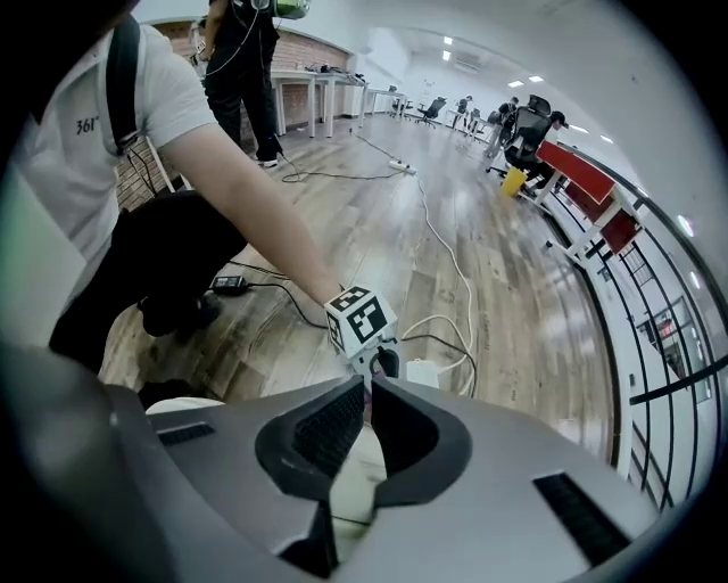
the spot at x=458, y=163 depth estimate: 1712 millimeters.
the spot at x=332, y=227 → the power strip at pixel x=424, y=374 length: 674 millimeters.
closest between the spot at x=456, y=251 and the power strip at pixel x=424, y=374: The power strip at pixel x=424, y=374.
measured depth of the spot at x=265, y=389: 384 millimeters.
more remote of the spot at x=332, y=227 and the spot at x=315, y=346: The spot at x=332, y=227.
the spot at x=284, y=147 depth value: 1322 millimeters.
